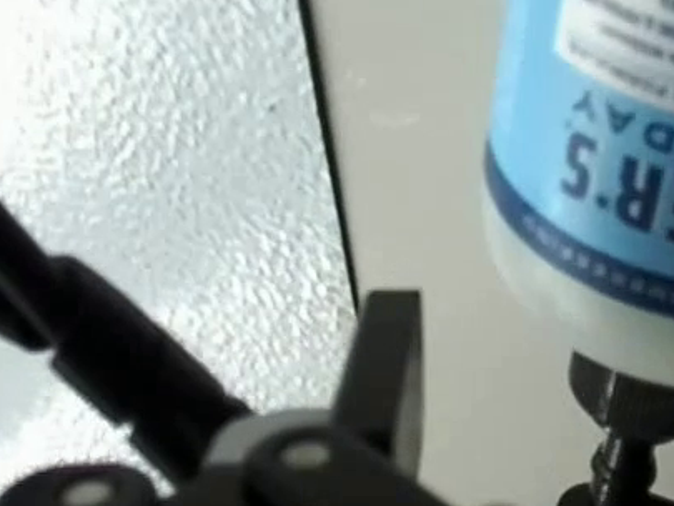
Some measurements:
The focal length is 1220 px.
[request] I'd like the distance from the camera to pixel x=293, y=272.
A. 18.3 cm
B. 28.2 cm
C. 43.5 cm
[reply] B
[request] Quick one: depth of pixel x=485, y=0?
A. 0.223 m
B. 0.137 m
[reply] A
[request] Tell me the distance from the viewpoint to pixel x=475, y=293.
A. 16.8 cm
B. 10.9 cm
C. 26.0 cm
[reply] C
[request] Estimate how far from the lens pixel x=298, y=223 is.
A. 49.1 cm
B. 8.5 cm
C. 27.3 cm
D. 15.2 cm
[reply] C
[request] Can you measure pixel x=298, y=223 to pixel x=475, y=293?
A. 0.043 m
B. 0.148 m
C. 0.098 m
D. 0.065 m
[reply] A
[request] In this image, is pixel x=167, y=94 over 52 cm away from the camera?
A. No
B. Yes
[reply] A
